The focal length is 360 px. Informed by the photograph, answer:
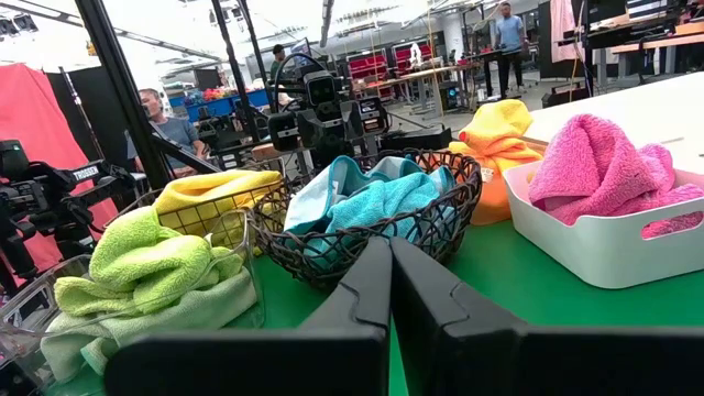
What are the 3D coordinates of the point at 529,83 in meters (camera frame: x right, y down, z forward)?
(2.812, -1.770, 5.533)

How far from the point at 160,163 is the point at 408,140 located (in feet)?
8.09

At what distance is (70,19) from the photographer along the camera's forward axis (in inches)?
146.52

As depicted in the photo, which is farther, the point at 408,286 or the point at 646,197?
the point at 646,197

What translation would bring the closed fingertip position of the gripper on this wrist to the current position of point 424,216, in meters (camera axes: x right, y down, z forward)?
(0.066, 0.002, 0.256)

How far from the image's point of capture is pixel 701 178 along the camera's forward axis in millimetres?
346

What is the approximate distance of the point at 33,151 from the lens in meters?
2.84

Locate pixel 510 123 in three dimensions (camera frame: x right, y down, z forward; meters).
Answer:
(0.267, -0.120, 0.589)

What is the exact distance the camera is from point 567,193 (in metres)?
0.35

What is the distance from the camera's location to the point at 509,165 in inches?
20.98

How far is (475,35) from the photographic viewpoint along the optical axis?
5.24m

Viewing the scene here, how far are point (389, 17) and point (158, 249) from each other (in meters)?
5.60

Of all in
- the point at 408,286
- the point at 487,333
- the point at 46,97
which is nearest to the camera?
the point at 487,333

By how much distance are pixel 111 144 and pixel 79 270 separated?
383.9 cm

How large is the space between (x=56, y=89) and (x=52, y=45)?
65.2 cm

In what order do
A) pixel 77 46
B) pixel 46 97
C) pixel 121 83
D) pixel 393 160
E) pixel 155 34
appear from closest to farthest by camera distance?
pixel 393 160 < pixel 121 83 < pixel 46 97 < pixel 77 46 < pixel 155 34

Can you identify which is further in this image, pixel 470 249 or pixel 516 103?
pixel 516 103

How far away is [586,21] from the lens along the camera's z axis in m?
3.73

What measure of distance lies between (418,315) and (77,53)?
4.97 m

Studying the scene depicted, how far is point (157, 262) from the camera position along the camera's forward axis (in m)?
0.37

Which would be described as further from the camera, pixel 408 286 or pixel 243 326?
pixel 243 326

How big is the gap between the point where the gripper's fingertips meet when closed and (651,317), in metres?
0.32

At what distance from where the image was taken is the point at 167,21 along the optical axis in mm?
4438

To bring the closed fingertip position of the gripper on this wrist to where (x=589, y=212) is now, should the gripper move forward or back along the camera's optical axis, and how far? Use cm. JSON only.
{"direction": "forward", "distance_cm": 23.0}

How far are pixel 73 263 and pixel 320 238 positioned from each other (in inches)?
14.17

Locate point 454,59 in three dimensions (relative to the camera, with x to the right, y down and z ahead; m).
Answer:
(1.604, -2.080, 5.417)

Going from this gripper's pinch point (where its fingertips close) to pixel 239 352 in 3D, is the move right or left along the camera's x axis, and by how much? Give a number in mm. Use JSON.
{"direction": "left", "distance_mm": 21}
